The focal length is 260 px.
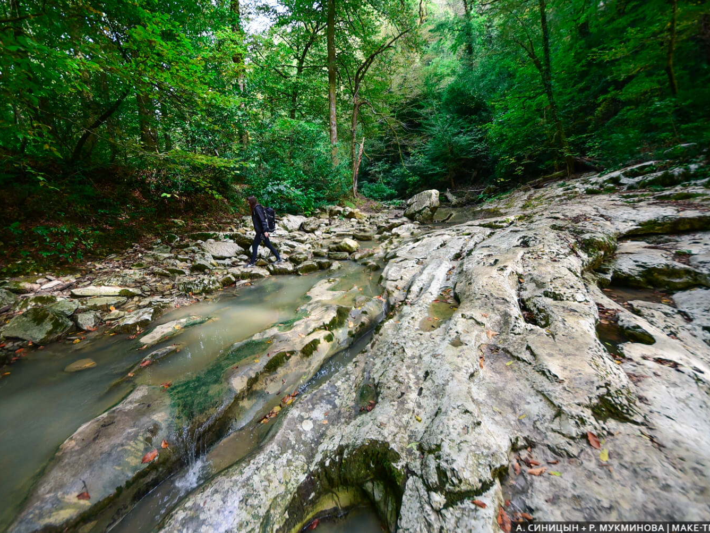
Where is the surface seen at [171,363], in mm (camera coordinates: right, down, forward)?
(-2154, 1133, 2917)

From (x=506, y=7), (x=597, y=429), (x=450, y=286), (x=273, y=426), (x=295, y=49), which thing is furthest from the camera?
(x=295, y=49)

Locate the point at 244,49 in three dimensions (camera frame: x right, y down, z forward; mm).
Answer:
(-3284, -6349, 7386)

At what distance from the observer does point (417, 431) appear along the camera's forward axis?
1.79 m

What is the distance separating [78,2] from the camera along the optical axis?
3607mm

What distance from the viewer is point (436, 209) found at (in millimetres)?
11540

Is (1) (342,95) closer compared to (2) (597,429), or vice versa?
(2) (597,429)

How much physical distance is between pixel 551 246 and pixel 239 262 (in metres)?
6.36

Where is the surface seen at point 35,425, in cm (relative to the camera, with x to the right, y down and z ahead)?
(-285, 141, 217)

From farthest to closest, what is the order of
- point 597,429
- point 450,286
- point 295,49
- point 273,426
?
point 295,49 → point 450,286 → point 273,426 → point 597,429

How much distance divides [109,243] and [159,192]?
2.38m

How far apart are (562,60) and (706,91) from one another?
434 centimetres

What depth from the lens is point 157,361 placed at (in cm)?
295

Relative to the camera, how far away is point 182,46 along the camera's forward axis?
4.33 meters

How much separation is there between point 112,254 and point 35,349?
295 centimetres

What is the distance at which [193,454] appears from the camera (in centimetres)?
204

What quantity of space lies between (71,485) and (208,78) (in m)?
5.77

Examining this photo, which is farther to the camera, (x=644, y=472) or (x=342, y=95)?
(x=342, y=95)

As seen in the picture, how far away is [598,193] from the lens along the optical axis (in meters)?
6.59

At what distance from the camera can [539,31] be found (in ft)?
29.5

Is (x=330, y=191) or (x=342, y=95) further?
(x=342, y=95)

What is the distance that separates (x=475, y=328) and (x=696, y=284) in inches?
91.0

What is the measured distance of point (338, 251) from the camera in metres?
7.45
